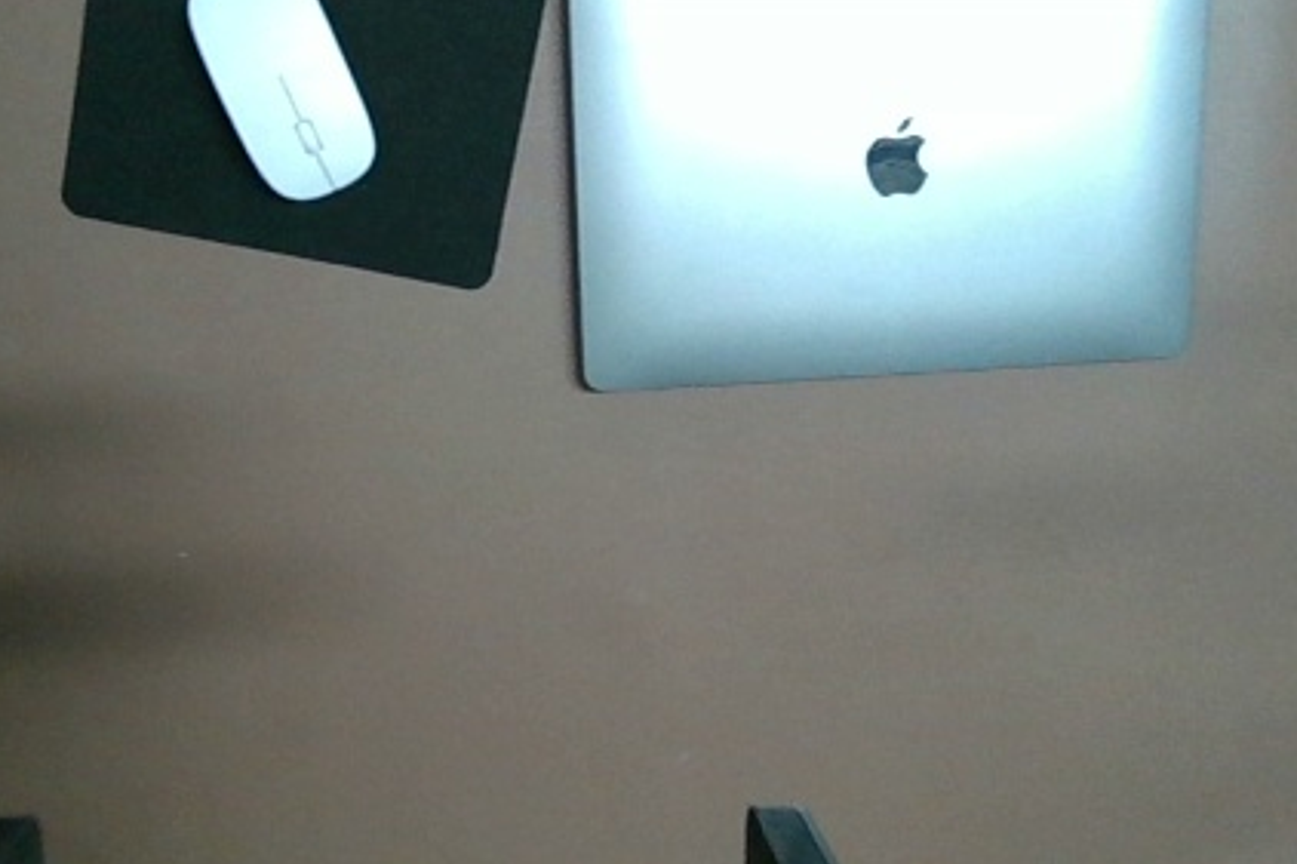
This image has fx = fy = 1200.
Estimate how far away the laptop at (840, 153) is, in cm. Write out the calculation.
Physical size ≈ 30.2 cm
Edges: (577, 164), (1197, 140)
Apparent size = √((1197 − 577)² + (164 − 140)²) = 620 px
Depth = focal length × physical size ÷ apparent size = 1200 × 30.2 ÷ 620 = 58.5 cm
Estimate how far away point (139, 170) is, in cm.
55.7
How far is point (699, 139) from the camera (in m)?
0.56
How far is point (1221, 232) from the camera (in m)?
0.58
